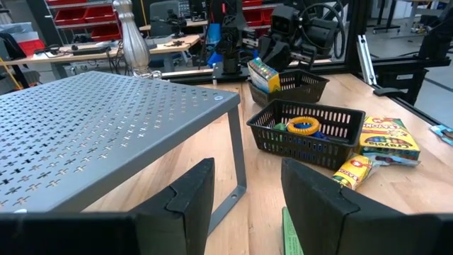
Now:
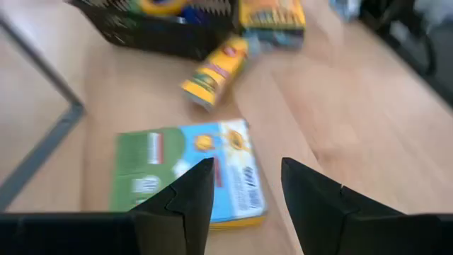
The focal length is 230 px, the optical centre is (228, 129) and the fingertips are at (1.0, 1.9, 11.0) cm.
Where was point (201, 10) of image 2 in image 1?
[325, 134]
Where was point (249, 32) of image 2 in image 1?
[368, 153]
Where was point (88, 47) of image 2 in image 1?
[244, 150]
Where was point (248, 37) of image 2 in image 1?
[368, 156]
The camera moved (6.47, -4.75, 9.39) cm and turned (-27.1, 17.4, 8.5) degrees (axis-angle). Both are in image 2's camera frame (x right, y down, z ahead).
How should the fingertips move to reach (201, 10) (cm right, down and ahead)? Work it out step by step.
Match in image 1: (325, 134)
Lens distortion: small
With the camera's turn undone = (325, 134) rotated by (27.1, -17.4, -8.5) degrees = (247, 11)
Disparity in x = 247 - 201 = 46 px
Pixels from centre = 247 - 228 = 19 px
Depth = (focal length × move right - pixels from centre × move ahead) / disparity = (230 × 6.47 - 19 × 9.39) / 46 = (1488.1 - 178.41) / 46 = 1309.69 / 46 = 28.5 cm
Right of the camera = (x - centre x) × depth / focal length = (201 - 228) × 28.5 / 230 = -3.3 cm
Down from the camera = (y - centre y) × depth / focal length = (10 - 129) × 28.5 / 230 = -14.7 cm
Offset = (right, down, depth) - fingertips = (-3.3, -14.7, 28.5) - (1.0, 1.9, 11.0) = (-4.3, -16.6, 17.5) cm
Is that point where the fingertips would close? no
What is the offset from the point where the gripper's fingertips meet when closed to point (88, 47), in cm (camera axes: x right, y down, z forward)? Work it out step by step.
Match in image 1: (244, 150)
Lens distortion: small
With the camera's turn undone = (244, 150) rotated by (27.1, -17.4, -8.5) degrees = (165, 38)
Disparity in x = 165 - 88 = 77 px
Pixels from centre = 165 - 228 = -63 px
Depth = (focal length × move right - pixels from centre × move ahead) / disparity = (230 × 6.47 - (-63) × 9.39) / 77 = (1488.1 - (-591.57)) / 77 = 2079.67 / 77 = 27.0 cm
Right of the camera ≈ -16.6 cm
Down from the camera ≈ -9.7 cm
Offset = (right, down, depth) - fingertips = (-16.6, -9.7, 27.0) - (1.0, 1.9, 11.0) = (-17.6, -11.6, 16.0) cm
Is that point where the fingertips would close? no
